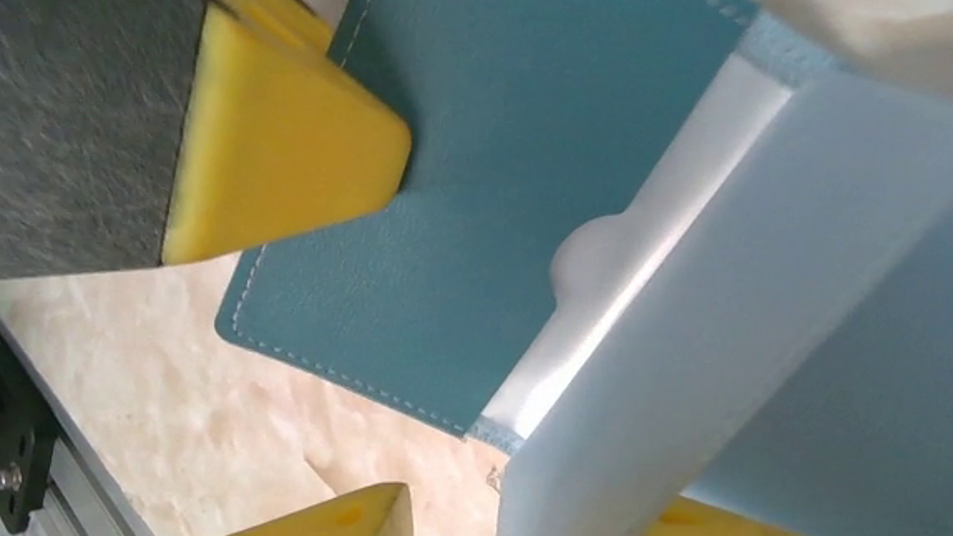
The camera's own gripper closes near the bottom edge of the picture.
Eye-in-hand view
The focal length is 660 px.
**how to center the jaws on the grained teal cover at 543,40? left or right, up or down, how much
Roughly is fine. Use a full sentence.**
To aim the arm at the grained teal cover at 543,40, jog it 6 mm to the right and 60 mm up.

